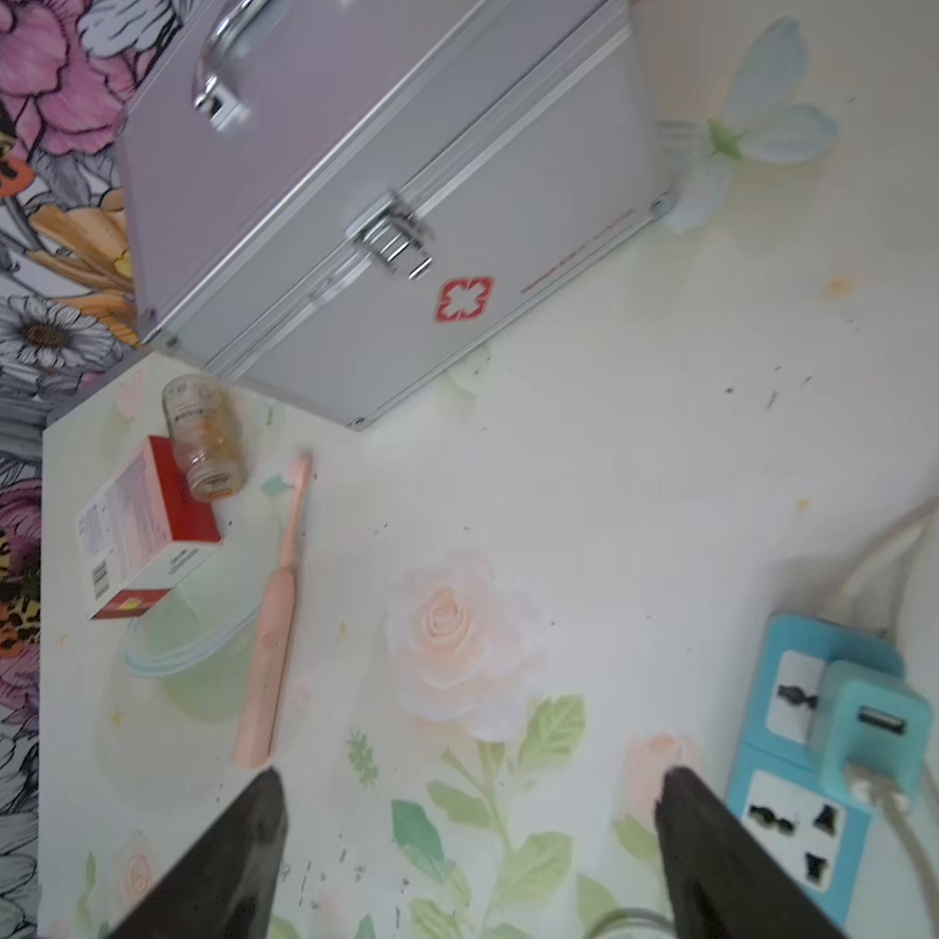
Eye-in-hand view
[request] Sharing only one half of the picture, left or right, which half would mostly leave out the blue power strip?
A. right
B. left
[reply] B
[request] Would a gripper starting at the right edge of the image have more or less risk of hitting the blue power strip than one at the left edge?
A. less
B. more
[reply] B
